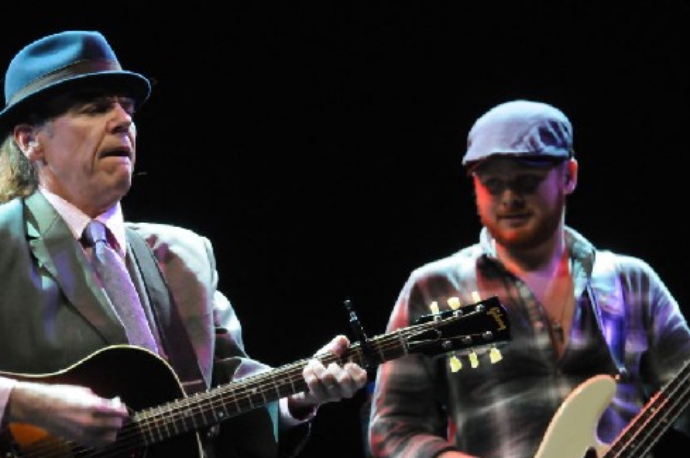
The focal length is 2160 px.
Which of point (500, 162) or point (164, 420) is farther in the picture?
point (500, 162)

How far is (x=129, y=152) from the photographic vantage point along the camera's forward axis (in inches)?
264

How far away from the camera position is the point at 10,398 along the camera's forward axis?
5.84 meters

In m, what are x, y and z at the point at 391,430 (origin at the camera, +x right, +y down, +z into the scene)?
(0.15, 0.66, 7.09)

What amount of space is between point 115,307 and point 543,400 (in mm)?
1468

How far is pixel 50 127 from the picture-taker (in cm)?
670

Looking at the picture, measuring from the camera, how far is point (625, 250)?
35.4 feet

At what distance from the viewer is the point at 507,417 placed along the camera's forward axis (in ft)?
22.7

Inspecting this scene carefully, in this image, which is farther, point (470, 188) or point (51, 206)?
point (470, 188)

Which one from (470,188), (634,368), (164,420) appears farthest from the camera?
(470,188)

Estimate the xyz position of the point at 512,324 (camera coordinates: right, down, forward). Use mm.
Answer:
(549, 314, 7080)

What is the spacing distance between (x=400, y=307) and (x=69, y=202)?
49.5 inches

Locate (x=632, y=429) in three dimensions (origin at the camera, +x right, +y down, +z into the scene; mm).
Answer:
(884, 616, 6651)

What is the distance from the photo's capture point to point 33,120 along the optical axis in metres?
6.81

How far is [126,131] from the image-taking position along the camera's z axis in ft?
22.0

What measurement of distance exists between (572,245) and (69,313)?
1.99 m

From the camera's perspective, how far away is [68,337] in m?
6.15

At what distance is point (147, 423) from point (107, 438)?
0.60 ft

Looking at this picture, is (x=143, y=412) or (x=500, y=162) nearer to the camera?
(x=143, y=412)

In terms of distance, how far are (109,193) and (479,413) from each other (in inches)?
55.2

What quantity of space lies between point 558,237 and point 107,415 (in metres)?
2.10

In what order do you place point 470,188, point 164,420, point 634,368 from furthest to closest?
1. point 470,188
2. point 634,368
3. point 164,420

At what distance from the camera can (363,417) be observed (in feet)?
28.9
